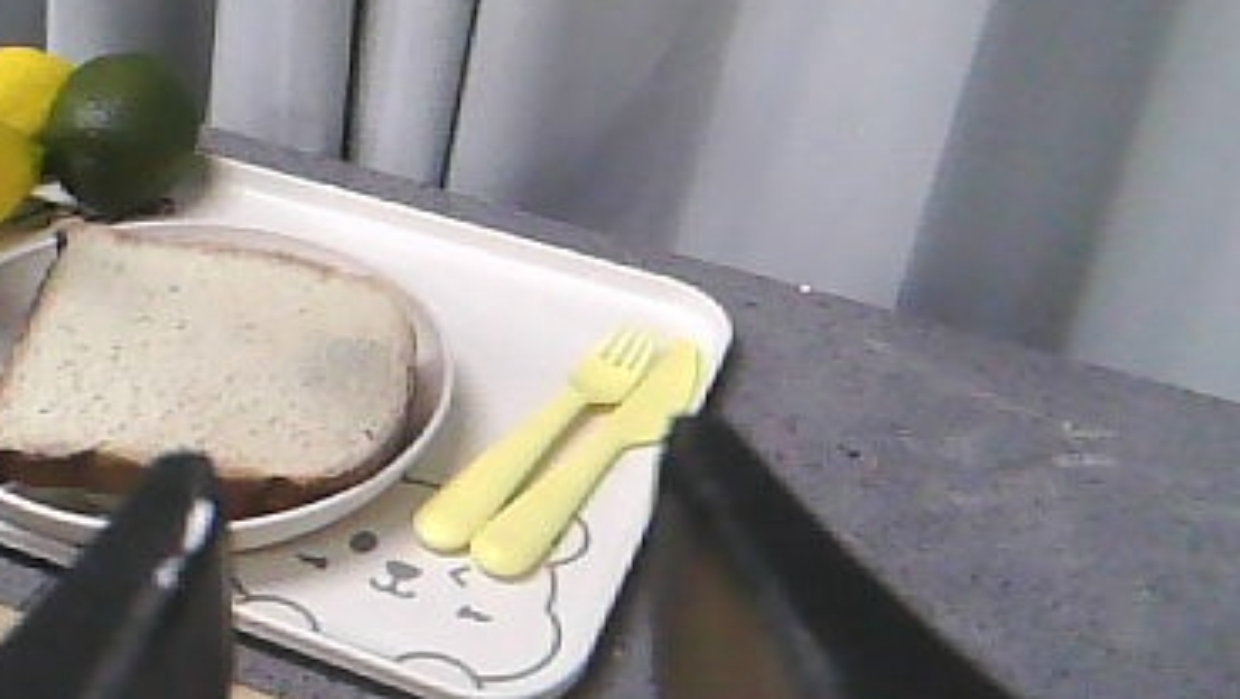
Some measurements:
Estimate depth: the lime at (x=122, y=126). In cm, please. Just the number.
71.0
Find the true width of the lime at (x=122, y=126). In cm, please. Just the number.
7.1
